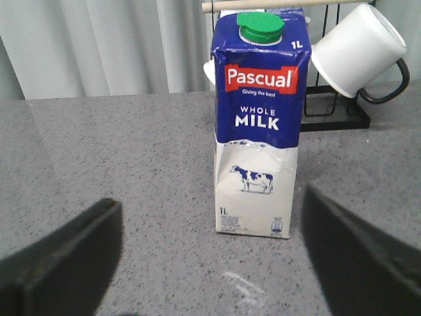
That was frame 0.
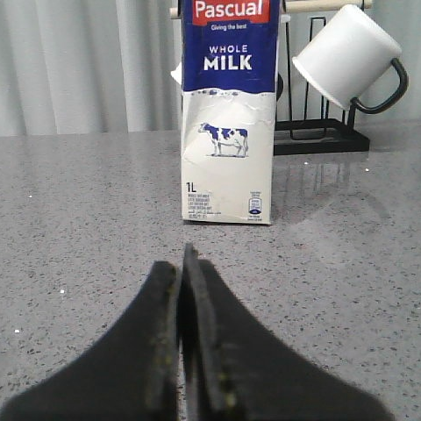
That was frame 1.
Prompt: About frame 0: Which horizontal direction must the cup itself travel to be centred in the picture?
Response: left

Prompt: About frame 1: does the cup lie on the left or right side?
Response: right

